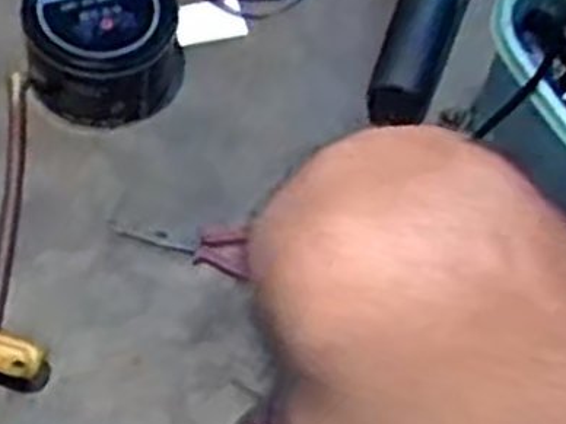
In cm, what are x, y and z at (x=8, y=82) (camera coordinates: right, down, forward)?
(-25.0, -11.8, 94.9)

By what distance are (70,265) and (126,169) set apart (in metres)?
0.102

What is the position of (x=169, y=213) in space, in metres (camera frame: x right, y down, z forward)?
(-0.096, 0.001, 0.896)

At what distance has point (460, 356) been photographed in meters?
0.343

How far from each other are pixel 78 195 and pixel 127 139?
0.255 ft

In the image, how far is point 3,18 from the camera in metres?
1.012

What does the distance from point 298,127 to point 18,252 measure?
276 millimetres

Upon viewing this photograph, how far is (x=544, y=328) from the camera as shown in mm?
348

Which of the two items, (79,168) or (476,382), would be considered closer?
(476,382)

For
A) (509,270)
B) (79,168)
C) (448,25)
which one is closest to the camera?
(509,270)

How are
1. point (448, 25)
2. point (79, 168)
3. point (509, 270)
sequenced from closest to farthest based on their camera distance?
point (509, 270), point (79, 168), point (448, 25)

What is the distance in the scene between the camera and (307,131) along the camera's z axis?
95.3 centimetres

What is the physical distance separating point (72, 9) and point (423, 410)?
628 millimetres

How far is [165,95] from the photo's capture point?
0.953 meters

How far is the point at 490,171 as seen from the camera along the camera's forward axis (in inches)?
14.31

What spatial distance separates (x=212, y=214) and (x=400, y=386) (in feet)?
1.833

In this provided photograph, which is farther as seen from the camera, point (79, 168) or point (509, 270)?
point (79, 168)

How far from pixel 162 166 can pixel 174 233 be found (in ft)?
0.222

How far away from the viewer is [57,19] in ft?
2.881

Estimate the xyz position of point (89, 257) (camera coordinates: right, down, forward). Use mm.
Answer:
(-160, 37, 868)

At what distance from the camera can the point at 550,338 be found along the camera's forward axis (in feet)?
1.143

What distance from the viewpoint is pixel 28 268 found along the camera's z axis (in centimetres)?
85.0
